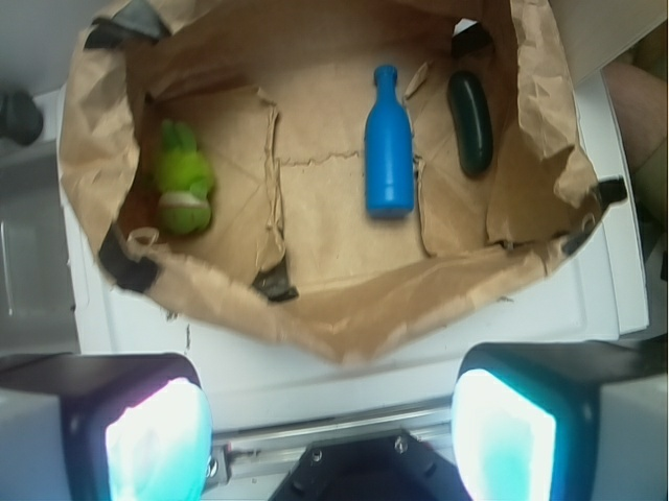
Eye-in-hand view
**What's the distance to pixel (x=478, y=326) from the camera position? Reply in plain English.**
It's roughly 24.7 centimetres from the lens.

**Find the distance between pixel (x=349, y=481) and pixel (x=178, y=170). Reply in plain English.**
It's about 23.8 centimetres.

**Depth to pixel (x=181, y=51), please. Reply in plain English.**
Roughly 22.1 centimetres.

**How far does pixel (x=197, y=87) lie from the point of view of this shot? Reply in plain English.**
Somewhere near 25.0 centimetres.

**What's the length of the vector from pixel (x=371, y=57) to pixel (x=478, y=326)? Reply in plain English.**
The distance is about 21.3 centimetres.

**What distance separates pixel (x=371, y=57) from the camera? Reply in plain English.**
25.2 centimetres.

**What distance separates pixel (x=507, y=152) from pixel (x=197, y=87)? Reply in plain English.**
Somewhere around 22.2 centimetres.

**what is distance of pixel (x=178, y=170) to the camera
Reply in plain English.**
Depth: 22.6 centimetres.

